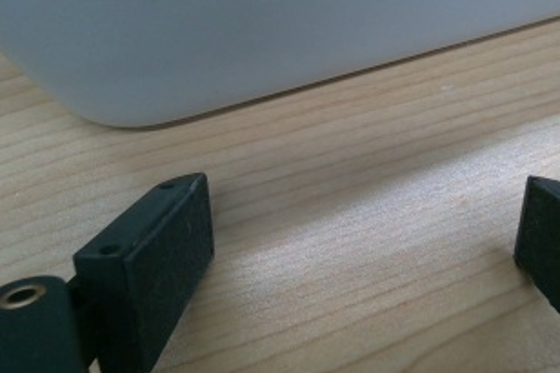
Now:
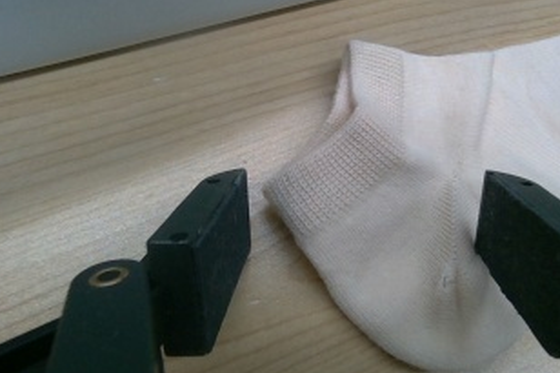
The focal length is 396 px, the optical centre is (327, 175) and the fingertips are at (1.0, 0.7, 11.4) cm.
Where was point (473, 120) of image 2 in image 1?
out of view
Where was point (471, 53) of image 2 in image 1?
out of view
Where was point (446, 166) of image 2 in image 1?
out of view
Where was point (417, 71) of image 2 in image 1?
out of view
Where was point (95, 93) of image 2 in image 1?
[391, 100]
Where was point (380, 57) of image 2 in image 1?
out of view
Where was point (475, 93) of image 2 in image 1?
out of view
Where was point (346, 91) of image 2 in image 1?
out of view
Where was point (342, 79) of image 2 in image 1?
out of view
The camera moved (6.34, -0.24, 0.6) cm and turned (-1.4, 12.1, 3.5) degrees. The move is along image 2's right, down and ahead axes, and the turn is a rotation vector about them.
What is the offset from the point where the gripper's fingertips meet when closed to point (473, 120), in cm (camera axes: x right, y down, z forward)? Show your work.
Match in image 1: out of view, so can't triangulate
Estimated depth ≈ 12.8 cm
Right of the camera = (x - centre x) * depth / focal length = (473 - 327) * 12.8 / 396 = 4.7 cm
Down from the camera = (y - centre y) * depth / focal length = (120 - 175) * 12.8 / 396 = -1.8 cm
From the fingertips = (right, down, depth) - fingertips = (4.7, -1.8, 12.8) - (1.0, 0.7, 11.4) = (3.7, -2.5, 1.4) cm
If I closed now, would that point be between the fingertips? no
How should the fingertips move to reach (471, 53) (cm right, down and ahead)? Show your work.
Match in image 1: out of view, so can't triangulate
Estimated depth ≈ 14.7 cm
Right of the camera = (x - centre x) * depth / focal length = (471 - 327) * 14.7 / 396 = 5.3 cm
Down from the camera = (y - centre y) * depth / focal length = (53 - 175) * 14.7 / 396 = -4.5 cm
From the fingertips = (right, down, depth) - fingertips = (5.3, -4.5, 14.7) - (1.0, 0.7, 11.4) = (4.3, -5.2, 3.3) cm
If I closed now, would that point be between the fingertips? no
